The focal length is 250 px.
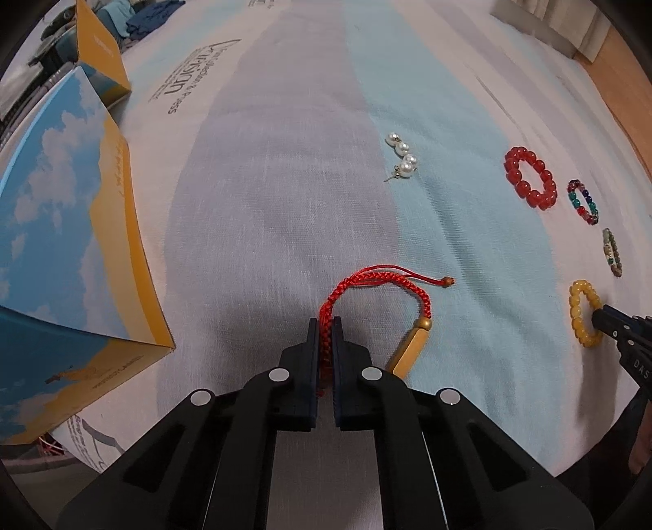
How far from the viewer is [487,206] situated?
0.503ft

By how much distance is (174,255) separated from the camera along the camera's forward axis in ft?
0.455

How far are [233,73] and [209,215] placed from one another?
0.216 m

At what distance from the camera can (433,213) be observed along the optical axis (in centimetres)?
14.9

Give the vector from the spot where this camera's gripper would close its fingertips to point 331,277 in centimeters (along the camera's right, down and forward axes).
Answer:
(0.4, -3.0, 0.4)

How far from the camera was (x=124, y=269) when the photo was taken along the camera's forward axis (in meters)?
0.106

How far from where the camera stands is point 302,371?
8.2 cm

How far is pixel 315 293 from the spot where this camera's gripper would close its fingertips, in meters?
0.022

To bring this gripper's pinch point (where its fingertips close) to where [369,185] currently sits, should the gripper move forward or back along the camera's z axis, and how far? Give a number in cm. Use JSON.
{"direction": "forward", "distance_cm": 2.4}

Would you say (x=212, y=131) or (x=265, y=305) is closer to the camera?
(x=265, y=305)

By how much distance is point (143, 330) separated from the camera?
0.097m

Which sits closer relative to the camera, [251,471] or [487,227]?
[251,471]

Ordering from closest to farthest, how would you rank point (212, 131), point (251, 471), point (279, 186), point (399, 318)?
point (251, 471) < point (399, 318) < point (279, 186) < point (212, 131)

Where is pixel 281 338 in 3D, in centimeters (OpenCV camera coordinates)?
(-2.2, 3.6, 12.4)

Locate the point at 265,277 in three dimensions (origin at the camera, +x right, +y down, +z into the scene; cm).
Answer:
(-3.2, 0.5, 13.4)

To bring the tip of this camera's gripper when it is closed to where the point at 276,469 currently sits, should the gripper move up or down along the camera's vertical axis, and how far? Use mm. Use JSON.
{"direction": "down", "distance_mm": 75}

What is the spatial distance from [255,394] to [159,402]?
0.323 ft

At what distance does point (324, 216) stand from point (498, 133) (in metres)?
0.214

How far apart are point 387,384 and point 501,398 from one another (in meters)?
0.110

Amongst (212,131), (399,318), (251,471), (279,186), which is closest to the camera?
(251,471)

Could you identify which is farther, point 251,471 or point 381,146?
point 381,146

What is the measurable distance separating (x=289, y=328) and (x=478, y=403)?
4.75 inches

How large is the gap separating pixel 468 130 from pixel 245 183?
0.205 m

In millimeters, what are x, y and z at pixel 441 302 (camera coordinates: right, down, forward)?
(67, 20, 132)

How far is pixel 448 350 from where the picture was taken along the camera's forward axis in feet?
0.404

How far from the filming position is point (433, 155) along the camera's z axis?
167mm

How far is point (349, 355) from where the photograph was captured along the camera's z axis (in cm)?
9.1
